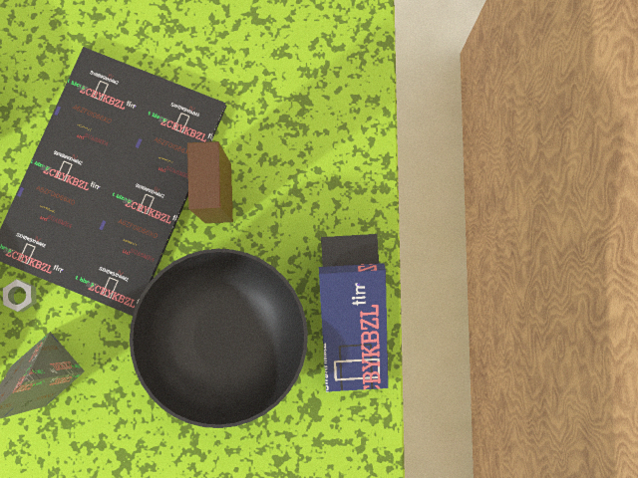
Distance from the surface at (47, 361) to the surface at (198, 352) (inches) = 5.3
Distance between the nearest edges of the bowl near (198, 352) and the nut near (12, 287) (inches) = 4.4
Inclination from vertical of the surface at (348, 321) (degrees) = 60
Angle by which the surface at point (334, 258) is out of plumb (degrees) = 90
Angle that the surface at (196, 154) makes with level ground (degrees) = 0
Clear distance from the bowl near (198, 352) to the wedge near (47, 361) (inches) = 2.3
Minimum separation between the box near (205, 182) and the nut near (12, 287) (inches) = 6.6
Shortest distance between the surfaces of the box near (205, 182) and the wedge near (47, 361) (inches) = 6.8
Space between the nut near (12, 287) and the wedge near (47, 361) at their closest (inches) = 1.2
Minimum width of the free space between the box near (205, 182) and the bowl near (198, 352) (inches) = 1.2
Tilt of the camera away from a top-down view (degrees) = 7
